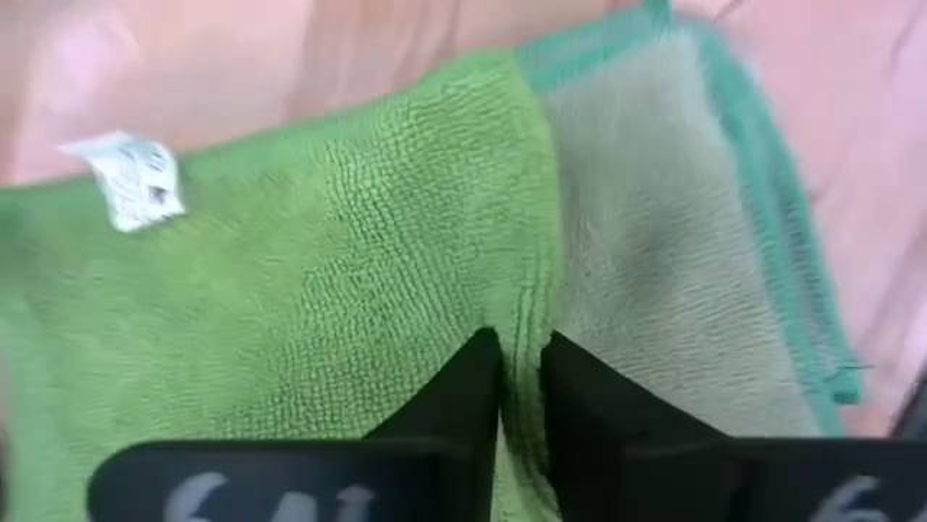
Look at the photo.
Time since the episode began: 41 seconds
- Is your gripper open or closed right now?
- Nearly closed, pinching some fabric.
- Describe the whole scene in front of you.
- A green textured towel with a white tag on its edge fills much of the left side, and my two black fingers hold a fold of it near the bottom centre. To its right, partly covered by it, is a grey cloth with teal edging. Both lie on a pinkish surface that looks like wood, and the picture is somewhat blurry.
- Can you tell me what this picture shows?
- Two dark gripper fingers are pinching the edge of a green towel that lies beside a greyish cloth with a teal border on a pinkish wood-look surface.
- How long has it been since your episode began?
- It has been 41 seconds since the episode began.
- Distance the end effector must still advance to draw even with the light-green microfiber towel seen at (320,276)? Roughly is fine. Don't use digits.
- Three centimetres.
